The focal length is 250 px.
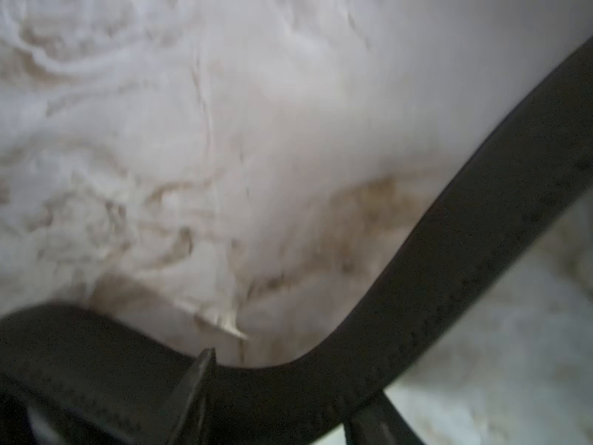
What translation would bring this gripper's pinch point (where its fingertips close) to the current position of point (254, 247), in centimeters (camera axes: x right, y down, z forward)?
(-1.2, -4.0, 1.0)

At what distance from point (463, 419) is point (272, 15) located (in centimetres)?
16.6

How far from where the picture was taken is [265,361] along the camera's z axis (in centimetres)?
11.1

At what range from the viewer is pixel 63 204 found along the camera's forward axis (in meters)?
0.111

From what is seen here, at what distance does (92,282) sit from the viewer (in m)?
0.114

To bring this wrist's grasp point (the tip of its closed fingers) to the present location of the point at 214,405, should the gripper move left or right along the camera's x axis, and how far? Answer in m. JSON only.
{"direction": "left", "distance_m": 0.022}

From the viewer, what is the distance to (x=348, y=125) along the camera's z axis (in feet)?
0.317

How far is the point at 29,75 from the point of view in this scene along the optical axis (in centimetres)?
10.5

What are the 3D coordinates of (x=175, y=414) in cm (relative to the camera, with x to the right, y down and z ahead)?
(-3.1, 4.6, 6.2)

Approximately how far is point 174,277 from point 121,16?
10.7 cm

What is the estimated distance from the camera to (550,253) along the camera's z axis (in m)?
0.096

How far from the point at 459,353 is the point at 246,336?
8.6cm

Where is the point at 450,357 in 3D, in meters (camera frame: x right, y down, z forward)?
(0.060, 0.050, 0.103)

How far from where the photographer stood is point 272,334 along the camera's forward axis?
109mm

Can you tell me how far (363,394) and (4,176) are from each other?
181mm

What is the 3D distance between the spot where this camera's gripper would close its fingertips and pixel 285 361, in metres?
0.016

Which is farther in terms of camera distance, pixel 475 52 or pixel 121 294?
pixel 121 294

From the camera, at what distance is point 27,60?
105 millimetres

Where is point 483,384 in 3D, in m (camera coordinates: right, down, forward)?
(0.073, 0.059, 0.103)

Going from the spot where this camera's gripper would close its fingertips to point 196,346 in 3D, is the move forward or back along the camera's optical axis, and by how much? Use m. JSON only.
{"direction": "forward", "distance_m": 0.018}

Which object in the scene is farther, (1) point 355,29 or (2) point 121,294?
(2) point 121,294

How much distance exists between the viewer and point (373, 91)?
0.310 ft

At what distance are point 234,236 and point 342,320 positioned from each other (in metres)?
0.056

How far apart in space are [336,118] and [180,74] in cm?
6.7
